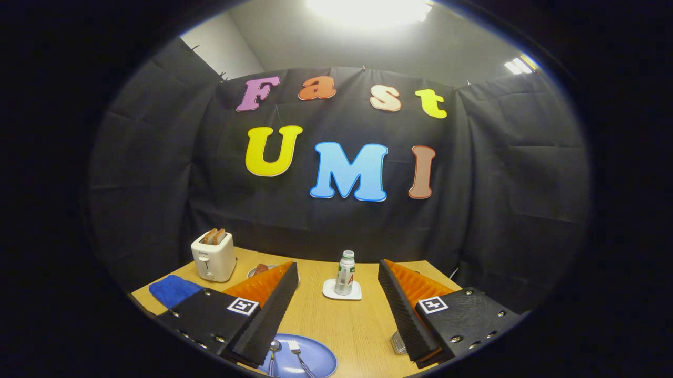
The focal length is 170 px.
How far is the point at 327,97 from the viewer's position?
2.475 ft

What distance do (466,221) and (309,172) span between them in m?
0.871

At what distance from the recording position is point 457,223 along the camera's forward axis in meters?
0.729

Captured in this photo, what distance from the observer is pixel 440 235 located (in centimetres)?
75.5

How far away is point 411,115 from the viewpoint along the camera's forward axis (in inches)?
29.85

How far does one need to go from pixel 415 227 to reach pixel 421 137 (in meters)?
0.522

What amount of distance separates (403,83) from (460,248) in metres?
1.159

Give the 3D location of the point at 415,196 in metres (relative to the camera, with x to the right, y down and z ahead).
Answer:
(0.353, 0.026, 0.754)

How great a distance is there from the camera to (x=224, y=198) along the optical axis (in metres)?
0.709

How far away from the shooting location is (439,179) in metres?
0.768

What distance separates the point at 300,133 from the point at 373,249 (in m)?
0.714

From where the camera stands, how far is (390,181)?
0.751m

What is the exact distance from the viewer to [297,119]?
2.417 ft

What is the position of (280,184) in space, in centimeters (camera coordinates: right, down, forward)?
(-27.3, -3.5, 72.6)

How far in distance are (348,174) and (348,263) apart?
1.414ft

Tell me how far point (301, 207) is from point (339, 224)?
19.1cm

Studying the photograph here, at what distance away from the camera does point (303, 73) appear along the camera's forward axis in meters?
0.743

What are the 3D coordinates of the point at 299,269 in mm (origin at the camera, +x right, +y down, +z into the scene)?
(-172, 375, 620)
